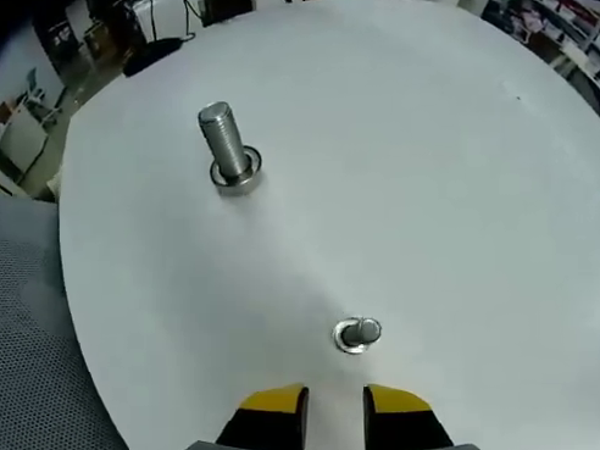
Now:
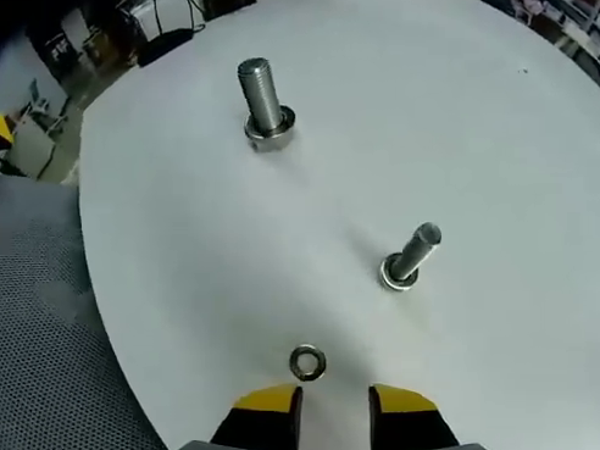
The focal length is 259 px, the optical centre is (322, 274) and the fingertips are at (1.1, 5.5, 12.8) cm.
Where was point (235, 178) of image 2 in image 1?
[201, 223]
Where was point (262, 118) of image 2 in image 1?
[226, 165]
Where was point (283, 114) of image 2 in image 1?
[249, 157]
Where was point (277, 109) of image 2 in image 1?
[242, 155]
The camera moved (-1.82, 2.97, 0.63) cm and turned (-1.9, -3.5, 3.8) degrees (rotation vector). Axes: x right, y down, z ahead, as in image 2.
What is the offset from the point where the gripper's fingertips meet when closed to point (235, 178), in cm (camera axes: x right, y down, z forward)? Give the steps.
Match in image 1: (201, 223)
Lens distortion: too large to triangulate
Estimated depth ≈ 16.6 cm
Right of the camera ≈ -6.1 cm
Down from the camera ≈ -6.7 cm
From the fingertips = (right, down, depth) - fingertips = (-6.1, -6.7, 16.6) - (1.1, 5.5, 12.8) = (-7.2, -12.2, 3.8) cm
Between the fingers? no
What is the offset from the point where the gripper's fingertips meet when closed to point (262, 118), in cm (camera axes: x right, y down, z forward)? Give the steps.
Match in image 1: (226, 165)
Lens distortion: too large to triangulate
Estimated depth ≈ 14.3 cm
Right of the camera ≈ -3.9 cm
Down from the camera ≈ -10.1 cm
From the fingertips = (right, down, depth) - fingertips = (-3.9, -10.1, 14.3) - (1.1, 5.5, 12.8) = (-5.0, -15.6, 1.5) cm
Between the fingers? no
